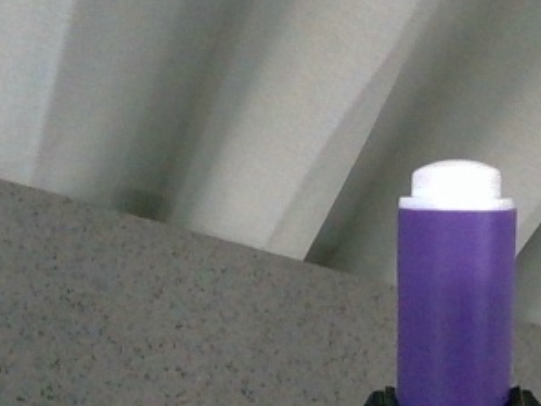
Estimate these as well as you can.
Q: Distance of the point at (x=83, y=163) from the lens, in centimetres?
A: It's roughly 39.4 cm from the lens.
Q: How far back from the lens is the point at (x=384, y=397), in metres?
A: About 0.090 m from the camera.
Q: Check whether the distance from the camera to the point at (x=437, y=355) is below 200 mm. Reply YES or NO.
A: YES
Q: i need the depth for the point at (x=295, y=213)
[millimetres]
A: 417 mm or so.
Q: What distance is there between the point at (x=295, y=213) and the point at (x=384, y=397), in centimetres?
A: They're about 32.7 cm apart.
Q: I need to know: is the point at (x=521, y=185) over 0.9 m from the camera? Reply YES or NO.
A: NO
